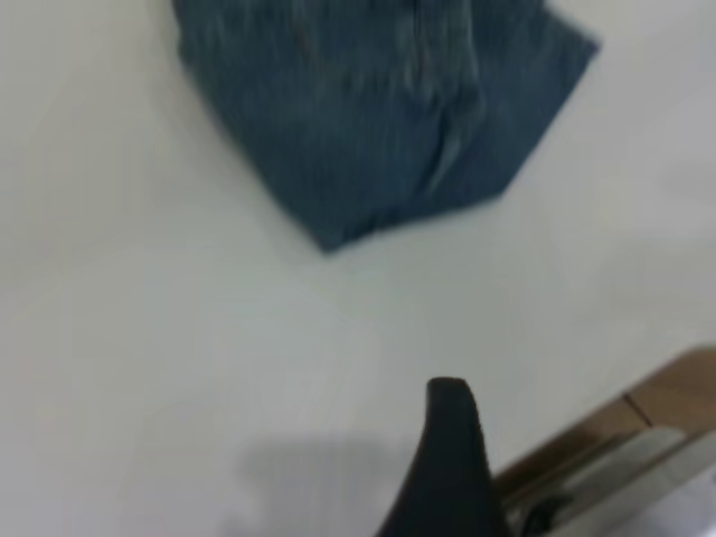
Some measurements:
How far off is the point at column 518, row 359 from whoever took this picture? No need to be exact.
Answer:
52 cm.
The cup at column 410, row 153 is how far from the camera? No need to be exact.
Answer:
Not in view.
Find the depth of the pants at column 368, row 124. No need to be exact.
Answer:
53 cm.
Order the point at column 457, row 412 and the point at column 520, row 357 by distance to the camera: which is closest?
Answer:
The point at column 457, row 412.
